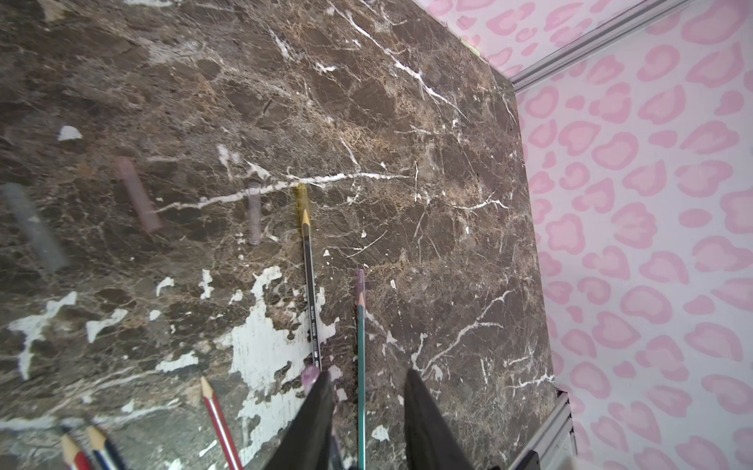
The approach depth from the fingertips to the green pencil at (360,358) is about 12.2 centimeters.
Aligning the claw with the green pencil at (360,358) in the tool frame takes 0.8 centimeters left and 13.6 centimeters down.
